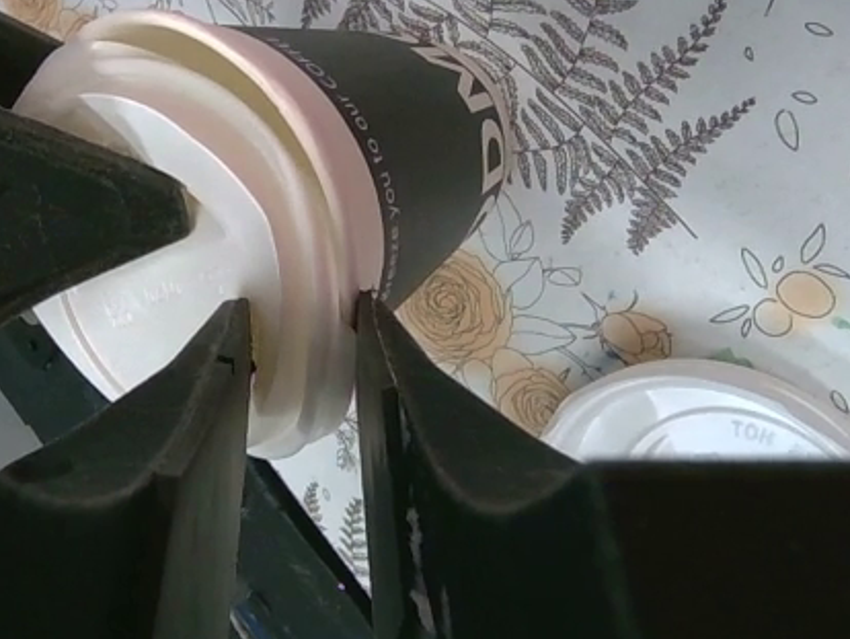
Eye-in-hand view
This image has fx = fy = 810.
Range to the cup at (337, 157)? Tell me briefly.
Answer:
The depth is 14.2 cm.
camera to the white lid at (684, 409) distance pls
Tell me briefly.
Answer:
It's roughly 20.4 cm from the lens.
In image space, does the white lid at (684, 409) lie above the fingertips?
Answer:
No.
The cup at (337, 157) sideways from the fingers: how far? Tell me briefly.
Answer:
Roughly 0.6 cm right.
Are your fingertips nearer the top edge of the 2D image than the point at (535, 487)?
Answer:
Yes.
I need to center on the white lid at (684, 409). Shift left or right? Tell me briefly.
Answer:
Easy: right.
